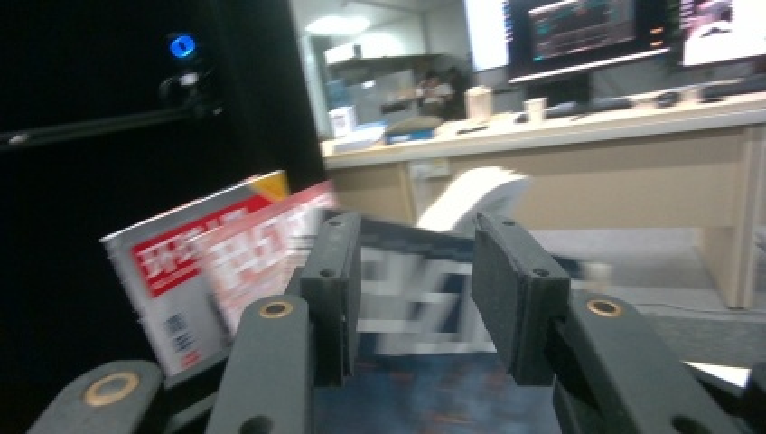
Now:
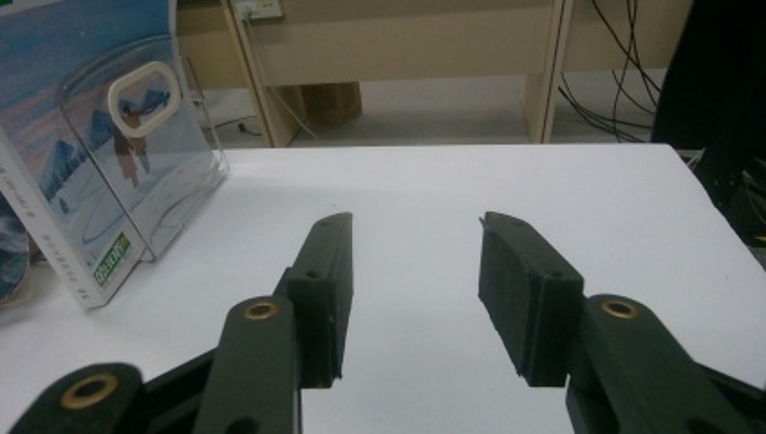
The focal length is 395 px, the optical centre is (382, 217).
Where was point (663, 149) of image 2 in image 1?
out of view
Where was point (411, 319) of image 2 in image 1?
out of view
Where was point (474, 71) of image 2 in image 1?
[645, 223]
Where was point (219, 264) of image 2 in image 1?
out of view
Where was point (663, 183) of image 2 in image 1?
out of view
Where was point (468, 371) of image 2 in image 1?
out of view
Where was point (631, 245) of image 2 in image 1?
out of view
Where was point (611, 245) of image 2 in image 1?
out of view
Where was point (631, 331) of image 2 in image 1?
on the gripper
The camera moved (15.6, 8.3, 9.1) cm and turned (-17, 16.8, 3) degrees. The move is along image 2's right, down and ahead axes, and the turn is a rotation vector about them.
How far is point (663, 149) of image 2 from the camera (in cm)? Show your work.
Same point in image 1: out of view, so can't triangulate
Depth ≈ 37.8 cm
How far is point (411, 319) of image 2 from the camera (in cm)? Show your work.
Same point in image 1: out of view, so can't triangulate
Depth ≈ 25.4 cm
